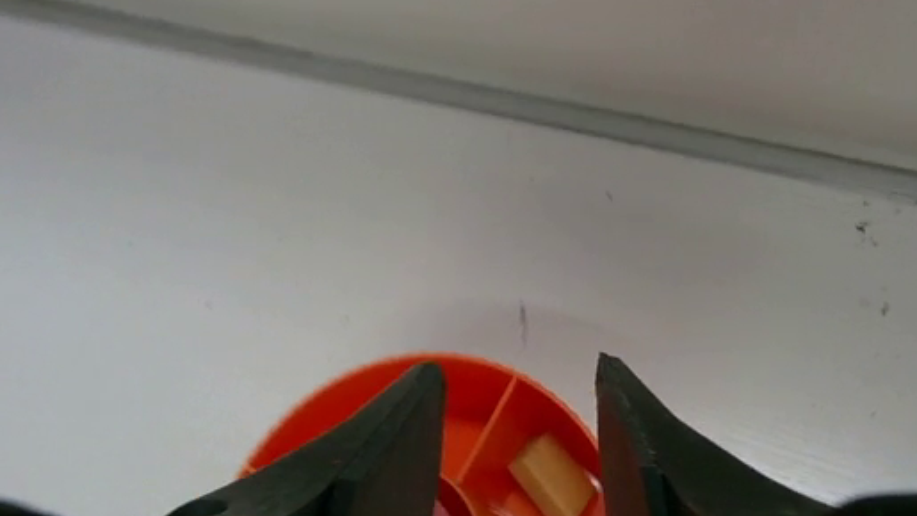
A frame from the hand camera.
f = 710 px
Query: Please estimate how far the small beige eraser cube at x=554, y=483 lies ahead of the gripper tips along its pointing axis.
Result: Estimated 0.027 m.
